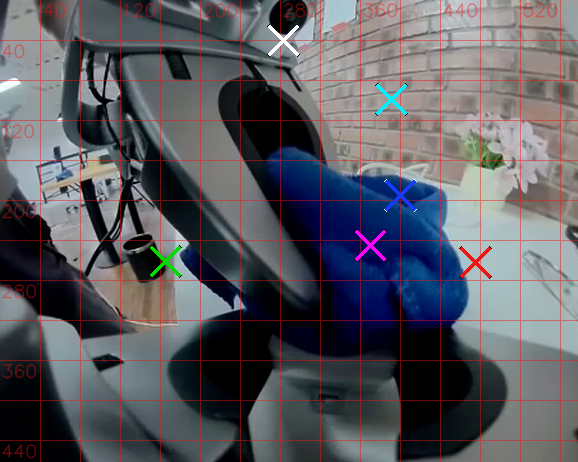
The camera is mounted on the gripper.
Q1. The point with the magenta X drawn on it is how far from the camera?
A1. 5.6 centimeters

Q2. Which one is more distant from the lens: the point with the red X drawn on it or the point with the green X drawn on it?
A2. the point with the green X drawn on it

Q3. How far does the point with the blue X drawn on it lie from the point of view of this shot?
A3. 6.8 centimeters

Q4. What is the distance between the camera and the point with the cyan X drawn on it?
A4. 47.1 centimeters

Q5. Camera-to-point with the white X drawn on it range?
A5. 6.6 centimeters

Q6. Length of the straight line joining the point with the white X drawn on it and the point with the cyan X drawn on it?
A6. 61.6 centimeters

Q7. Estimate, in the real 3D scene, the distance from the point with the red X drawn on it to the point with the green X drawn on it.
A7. 180.7 centimeters

